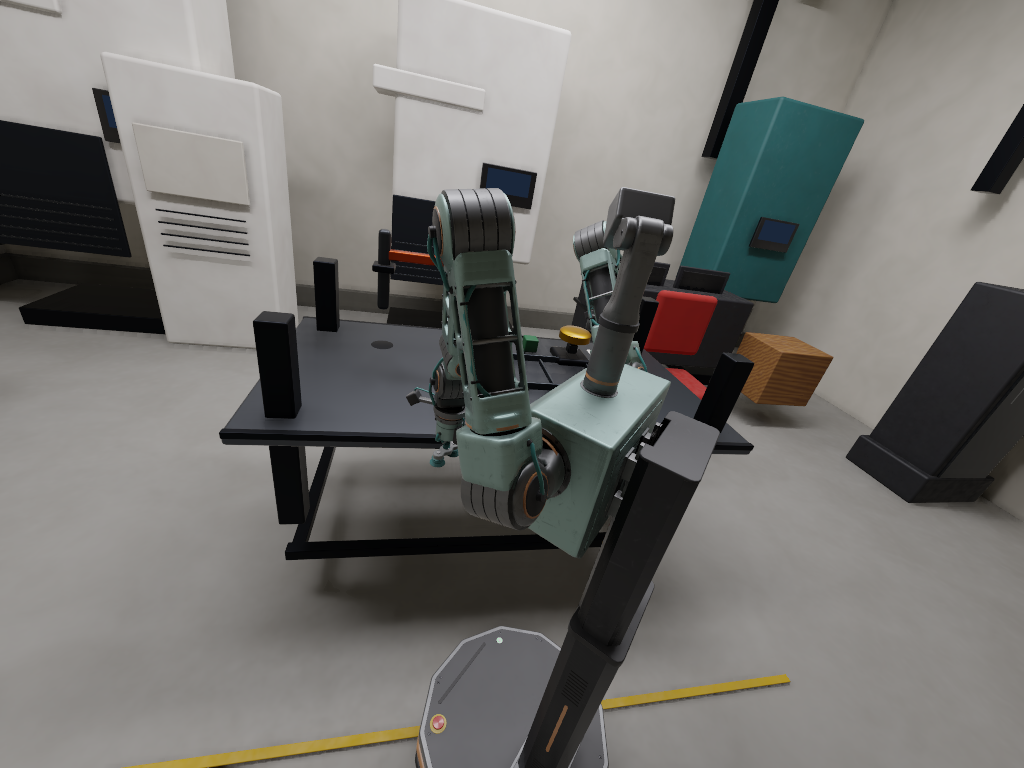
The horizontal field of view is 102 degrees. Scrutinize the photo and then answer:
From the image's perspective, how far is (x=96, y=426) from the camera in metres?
2.36

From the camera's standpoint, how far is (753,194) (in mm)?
3875

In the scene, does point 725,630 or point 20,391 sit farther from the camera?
point 20,391

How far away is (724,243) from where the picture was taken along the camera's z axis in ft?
13.37

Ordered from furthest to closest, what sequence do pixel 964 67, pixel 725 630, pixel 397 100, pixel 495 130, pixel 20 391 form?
pixel 964 67 > pixel 495 130 > pixel 397 100 > pixel 20 391 > pixel 725 630

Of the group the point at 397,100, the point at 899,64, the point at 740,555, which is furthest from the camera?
the point at 899,64

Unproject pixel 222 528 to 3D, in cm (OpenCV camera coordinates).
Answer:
(-135.1, 67.4, 191.7)

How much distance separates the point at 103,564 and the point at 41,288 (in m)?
3.79

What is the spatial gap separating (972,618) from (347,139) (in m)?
5.65

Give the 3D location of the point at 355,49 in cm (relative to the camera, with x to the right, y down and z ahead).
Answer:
(-137.3, -293.5, 360.4)

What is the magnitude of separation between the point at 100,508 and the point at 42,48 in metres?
2.88

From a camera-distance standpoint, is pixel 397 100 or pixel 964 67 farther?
pixel 964 67

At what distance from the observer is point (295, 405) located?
1.31 metres

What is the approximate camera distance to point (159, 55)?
2635mm

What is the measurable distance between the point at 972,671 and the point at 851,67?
219.76 inches

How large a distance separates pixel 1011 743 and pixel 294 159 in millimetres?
5881

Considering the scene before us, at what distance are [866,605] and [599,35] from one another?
4.89 m

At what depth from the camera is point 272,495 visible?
213.6 cm

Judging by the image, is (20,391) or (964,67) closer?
(20,391)

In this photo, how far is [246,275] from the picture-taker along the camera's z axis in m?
3.17

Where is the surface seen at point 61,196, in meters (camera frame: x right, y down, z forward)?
(-3.139, -1.306, 2.862)

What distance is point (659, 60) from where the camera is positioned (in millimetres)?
4067

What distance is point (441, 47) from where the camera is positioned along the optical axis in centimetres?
305.2
